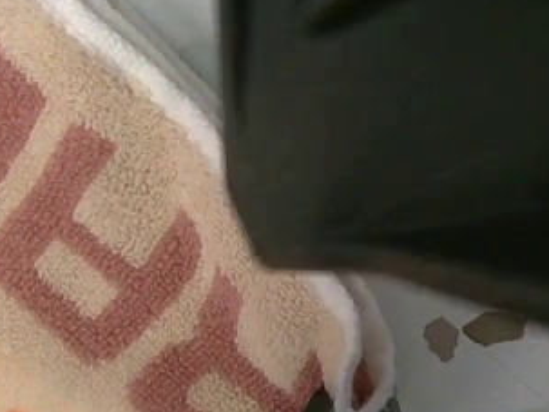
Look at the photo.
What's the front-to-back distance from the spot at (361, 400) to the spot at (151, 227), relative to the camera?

Around 2.3 centimetres deeper.

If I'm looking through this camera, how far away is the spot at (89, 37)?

Roughly 14.9 centimetres from the viewpoint.

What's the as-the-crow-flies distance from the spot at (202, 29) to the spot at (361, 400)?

roughly 8.7 centimetres

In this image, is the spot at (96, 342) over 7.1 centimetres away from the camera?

yes

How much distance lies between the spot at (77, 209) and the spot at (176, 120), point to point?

It's about 2.7 centimetres.

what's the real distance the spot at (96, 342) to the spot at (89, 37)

6.1 centimetres or so.

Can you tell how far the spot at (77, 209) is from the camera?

Estimated at 15.2 centimetres.

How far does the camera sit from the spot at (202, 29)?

It's 16.3 centimetres away.

